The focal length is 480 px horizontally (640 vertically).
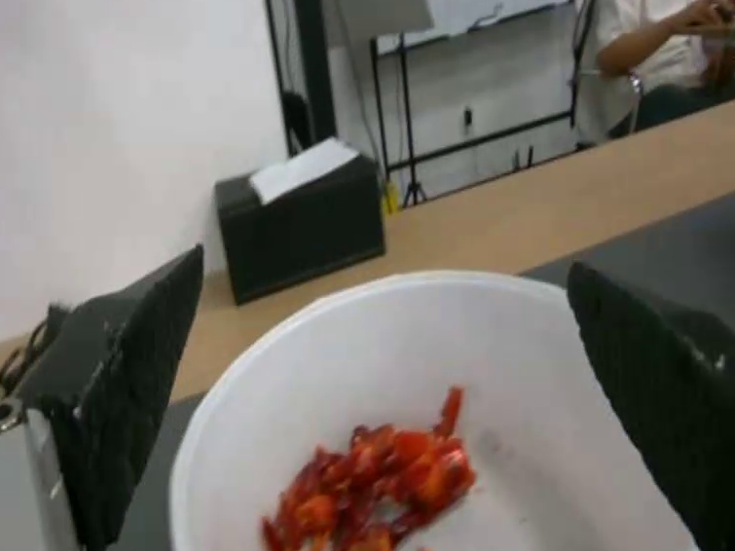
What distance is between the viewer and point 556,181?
0.756 m

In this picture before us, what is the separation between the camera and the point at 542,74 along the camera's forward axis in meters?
3.295

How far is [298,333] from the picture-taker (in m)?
0.319

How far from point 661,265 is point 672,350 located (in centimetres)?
48.8

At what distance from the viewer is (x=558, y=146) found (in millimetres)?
3440

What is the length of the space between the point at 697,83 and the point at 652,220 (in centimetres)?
156.4

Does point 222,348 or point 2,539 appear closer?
point 2,539

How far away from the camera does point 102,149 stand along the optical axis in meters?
0.613

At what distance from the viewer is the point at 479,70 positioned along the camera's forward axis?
3.135m

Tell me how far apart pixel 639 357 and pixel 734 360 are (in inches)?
0.70

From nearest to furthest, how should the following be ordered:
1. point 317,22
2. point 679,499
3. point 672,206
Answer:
1. point 679,499
2. point 672,206
3. point 317,22

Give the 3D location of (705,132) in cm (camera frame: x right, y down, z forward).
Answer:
(56.8, -18.0, 81.6)

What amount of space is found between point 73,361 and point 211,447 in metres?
0.180

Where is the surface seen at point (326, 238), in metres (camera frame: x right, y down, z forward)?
(-0.053, -0.035, 0.605)

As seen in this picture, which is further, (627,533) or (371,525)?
(371,525)

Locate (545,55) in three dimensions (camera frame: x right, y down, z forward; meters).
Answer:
(1.208, -1.123, 3.265)

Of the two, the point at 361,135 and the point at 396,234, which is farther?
the point at 361,135

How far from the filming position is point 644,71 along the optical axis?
6.062ft

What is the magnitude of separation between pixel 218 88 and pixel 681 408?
2.120 ft

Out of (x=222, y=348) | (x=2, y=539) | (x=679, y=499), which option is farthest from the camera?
(x=222, y=348)

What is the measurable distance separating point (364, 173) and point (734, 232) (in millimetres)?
421

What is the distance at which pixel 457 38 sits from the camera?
3026mm

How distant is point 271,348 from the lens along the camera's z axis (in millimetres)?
305
